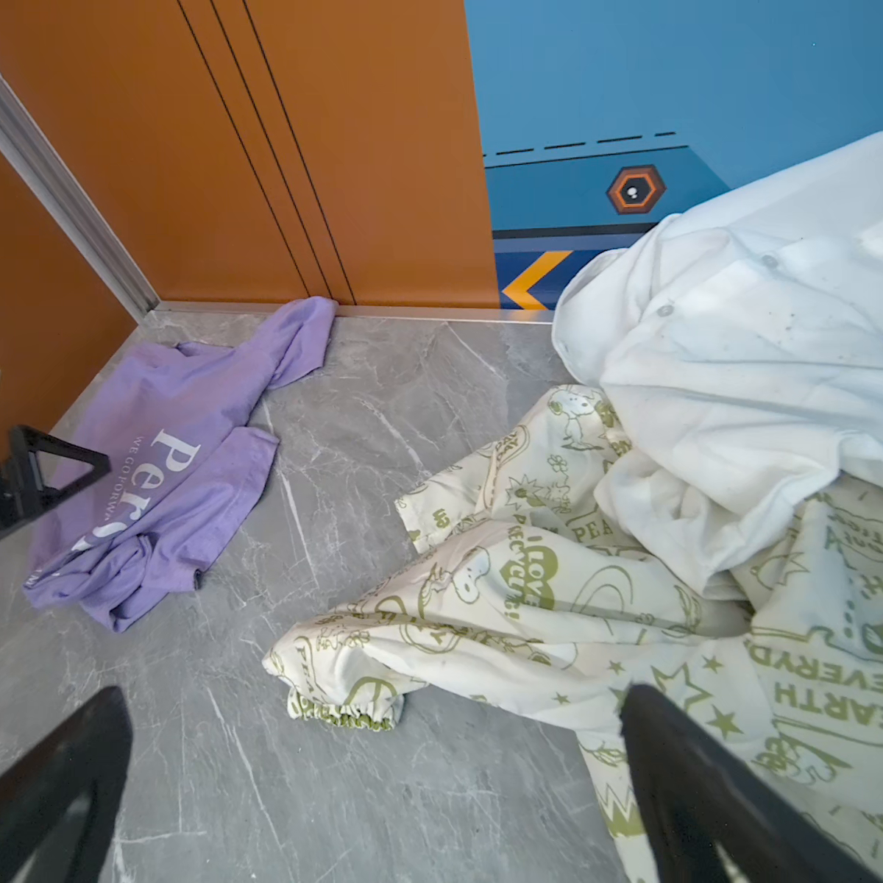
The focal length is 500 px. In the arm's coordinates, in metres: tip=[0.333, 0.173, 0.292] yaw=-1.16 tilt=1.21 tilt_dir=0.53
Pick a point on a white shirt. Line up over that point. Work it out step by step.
White shirt: pixel (834, 344)
Where the gripper would land: (510, 832)
Offset right in the picture ≈ 0.264 m
Offset up in the picture ≈ 0.230 m
Picture right, in the arm's axes = (cos(yaw), sin(yaw)) = (cos(-1.16), sin(-1.16)) = (0.399, -0.917)
Picture up, in the arm's axes = (-sin(yaw), cos(yaw)) = (0.917, 0.399)
Move = offset right × picture right + offset up × picture up = 0.264 × (0.399, -0.917) + 0.230 × (0.917, 0.399) = (0.316, -0.150) m
Goal = tip + move = (0.333, 0.173) + (0.316, -0.150) = (0.649, 0.023) m
Length of the move = √(0.316² + (-0.150)²) = 0.350 m
Lined up already (within 0.02 m)? 0.350 ≥ 0.02, so no
